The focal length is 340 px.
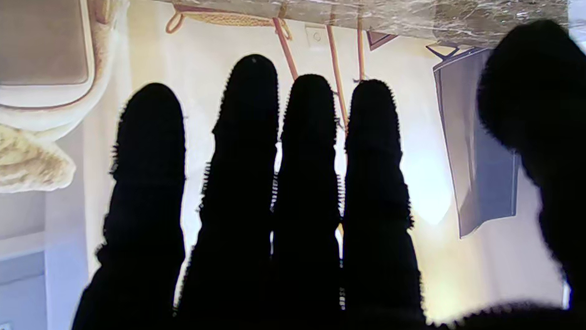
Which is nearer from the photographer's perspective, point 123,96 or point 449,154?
point 123,96

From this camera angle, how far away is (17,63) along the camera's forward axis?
0.32 m

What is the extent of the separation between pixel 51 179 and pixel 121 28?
186 mm

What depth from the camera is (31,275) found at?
314 millimetres

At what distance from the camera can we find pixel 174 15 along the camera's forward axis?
42.7cm

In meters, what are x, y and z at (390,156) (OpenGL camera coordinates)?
(0.032, 0.003, -0.113)

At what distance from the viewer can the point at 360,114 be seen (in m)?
0.12

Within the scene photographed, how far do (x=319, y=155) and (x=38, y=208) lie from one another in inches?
13.19

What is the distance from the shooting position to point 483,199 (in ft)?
2.94

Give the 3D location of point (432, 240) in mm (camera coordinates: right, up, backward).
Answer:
(311, -166, -787)

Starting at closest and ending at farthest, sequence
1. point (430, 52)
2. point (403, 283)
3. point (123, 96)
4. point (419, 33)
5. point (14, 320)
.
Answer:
point (403, 283)
point (14, 320)
point (123, 96)
point (419, 33)
point (430, 52)

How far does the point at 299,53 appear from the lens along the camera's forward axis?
58.1 cm

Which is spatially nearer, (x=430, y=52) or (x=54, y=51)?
(x=54, y=51)

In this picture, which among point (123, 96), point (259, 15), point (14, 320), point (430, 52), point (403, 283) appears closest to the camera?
point (403, 283)

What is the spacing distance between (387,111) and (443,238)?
783mm

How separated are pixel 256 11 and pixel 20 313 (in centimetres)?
42.2

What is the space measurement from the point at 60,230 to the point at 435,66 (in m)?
0.79

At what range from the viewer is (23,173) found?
1.036 feet

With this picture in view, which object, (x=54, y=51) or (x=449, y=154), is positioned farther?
(x=449, y=154)

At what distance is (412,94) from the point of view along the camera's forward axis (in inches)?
29.79

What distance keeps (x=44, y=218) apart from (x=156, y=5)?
26.9 cm

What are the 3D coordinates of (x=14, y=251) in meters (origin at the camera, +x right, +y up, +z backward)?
(-0.255, -0.079, -0.308)

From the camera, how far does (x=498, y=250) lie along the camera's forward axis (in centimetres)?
92.8
